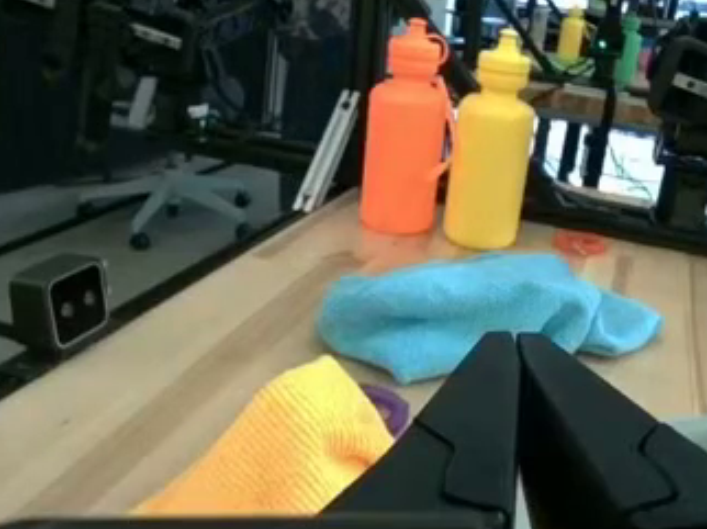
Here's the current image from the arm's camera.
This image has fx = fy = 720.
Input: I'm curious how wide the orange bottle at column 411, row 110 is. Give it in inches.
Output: 2.8 inches
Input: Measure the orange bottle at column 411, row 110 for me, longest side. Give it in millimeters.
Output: 197 millimeters
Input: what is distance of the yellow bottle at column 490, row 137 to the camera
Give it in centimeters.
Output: 63.6 centimeters
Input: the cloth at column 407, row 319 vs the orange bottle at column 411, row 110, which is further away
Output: The orange bottle
